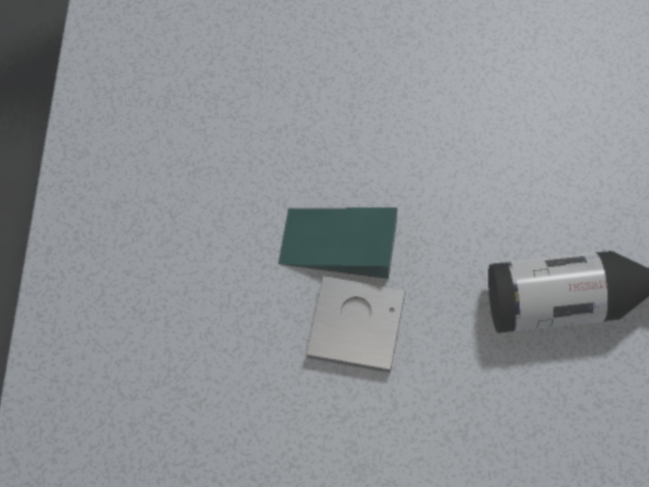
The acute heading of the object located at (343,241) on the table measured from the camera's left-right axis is 9 deg.
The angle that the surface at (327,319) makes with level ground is 0 deg.
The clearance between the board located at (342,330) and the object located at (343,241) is 1.0 cm.
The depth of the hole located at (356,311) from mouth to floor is 0.6 cm.
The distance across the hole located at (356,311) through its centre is 3.0 cm.
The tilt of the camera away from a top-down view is 20 deg.
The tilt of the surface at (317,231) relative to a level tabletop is 21 deg.
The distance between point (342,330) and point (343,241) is 8.6 cm.
